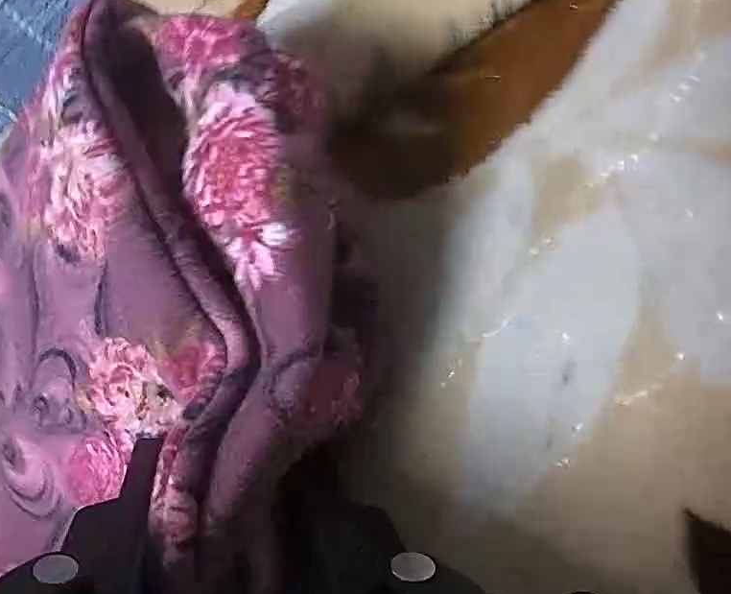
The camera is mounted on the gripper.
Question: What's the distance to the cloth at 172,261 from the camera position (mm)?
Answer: about 89 mm

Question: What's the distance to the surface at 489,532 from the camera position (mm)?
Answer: about 95 mm

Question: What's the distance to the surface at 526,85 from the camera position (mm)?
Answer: about 117 mm

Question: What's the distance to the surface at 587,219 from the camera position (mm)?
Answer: about 101 mm

